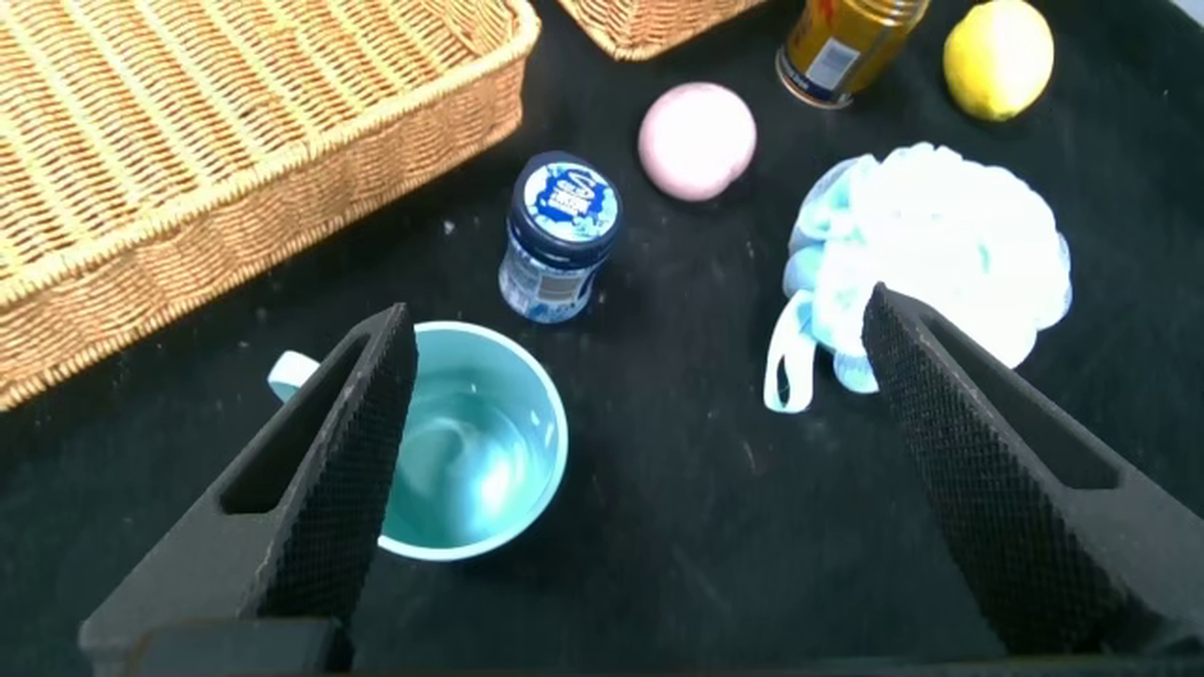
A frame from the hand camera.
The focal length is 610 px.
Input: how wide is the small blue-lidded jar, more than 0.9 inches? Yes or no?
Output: yes
